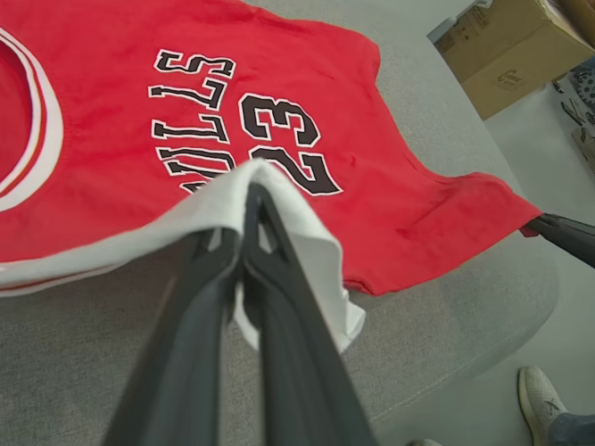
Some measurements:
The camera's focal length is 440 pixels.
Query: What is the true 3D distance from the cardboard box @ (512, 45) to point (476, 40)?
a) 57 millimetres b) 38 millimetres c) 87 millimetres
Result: c
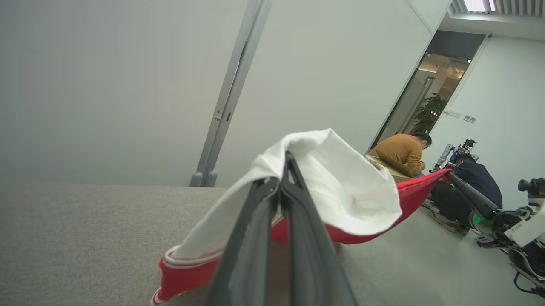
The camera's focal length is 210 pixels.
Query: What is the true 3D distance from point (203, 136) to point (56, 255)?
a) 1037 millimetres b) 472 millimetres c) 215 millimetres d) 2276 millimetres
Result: b
